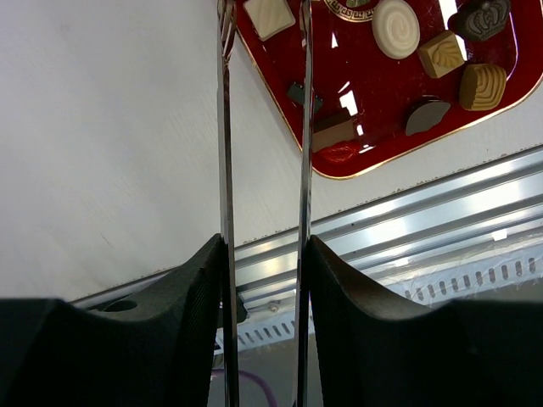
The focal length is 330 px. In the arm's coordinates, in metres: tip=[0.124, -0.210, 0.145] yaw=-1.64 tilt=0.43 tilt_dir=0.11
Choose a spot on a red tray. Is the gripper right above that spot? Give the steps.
Red tray: pixel (385, 85)
Going straight down, the gripper lands at: (280, 155)
Offset right in the picture ≈ 0.074 m
Offset up in the picture ≈ 0.056 m
Picture right, in the arm's axes = (cos(yaw), sin(yaw)) = (cos(-1.64), sin(-1.64)) = (-0.069, -0.998)
Picture up, in the arm's axes = (-sin(yaw), cos(yaw)) = (0.998, -0.069)
Move = offset right · picture right + offset up · picture up = 0.074 · (-0.069, -0.998) + 0.056 · (0.998, -0.069) = (0.051, -0.078) m
New position = tip + move = (0.124, -0.210) + (0.051, -0.078) = (0.175, -0.288) m
Length of the move = √(0.051² + (-0.078)²) = 0.093 m
Lined up (within 0.02 m)? 0.093 ≥ 0.02, so no
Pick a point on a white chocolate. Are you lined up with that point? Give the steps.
White chocolate: pixel (396, 29)
Going straight down, the gripper lands at: (280, 155)
Offset right in the picture ≈ 0.074 m
Offset up in the picture ≈ 0.091 m
Picture right, in the arm's axes = (cos(yaw), sin(yaw)) = (cos(-1.64), sin(-1.64)) = (-0.069, -0.998)
Picture up, in the arm's axes = (-sin(yaw), cos(yaw)) = (0.998, -0.069)
Move = offset right · picture right + offset up · picture up = 0.074 · (-0.069, -0.998) + 0.091 · (0.998, -0.069) = (0.086, -0.080) m
New position = tip + move = (0.124, -0.210) + (0.086, -0.080) = (0.210, -0.290) m
Length of the move = √(0.086² + (-0.080)²) = 0.117 m
Lined up (within 0.02 m)? 0.117 ≥ 0.02, so no
